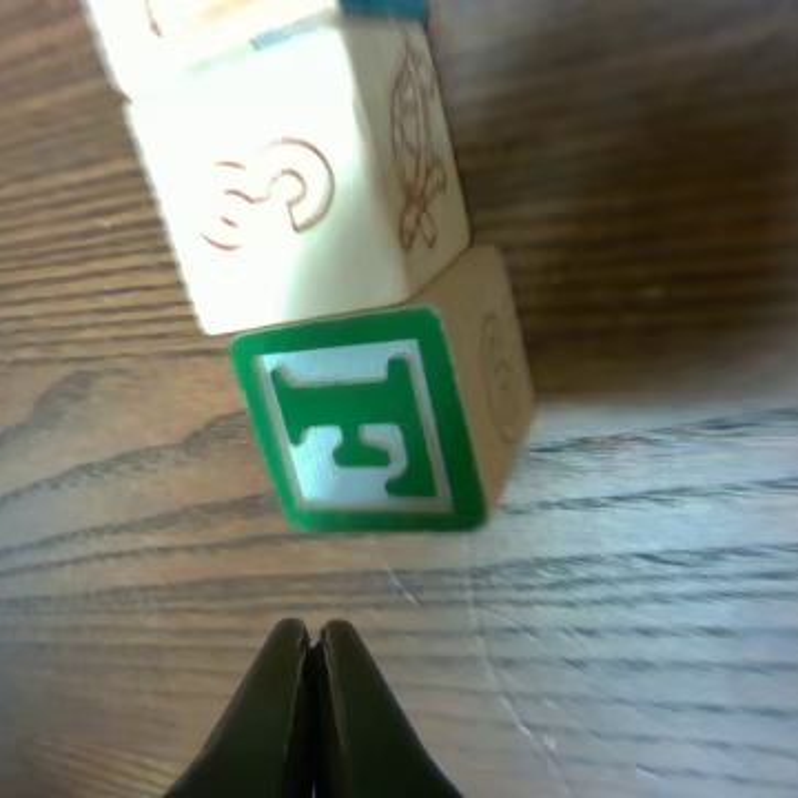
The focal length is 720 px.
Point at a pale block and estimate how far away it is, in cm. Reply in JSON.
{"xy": [295, 142], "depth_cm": 8.0}
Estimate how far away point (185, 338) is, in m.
0.138
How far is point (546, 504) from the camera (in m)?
0.119
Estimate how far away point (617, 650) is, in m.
0.124
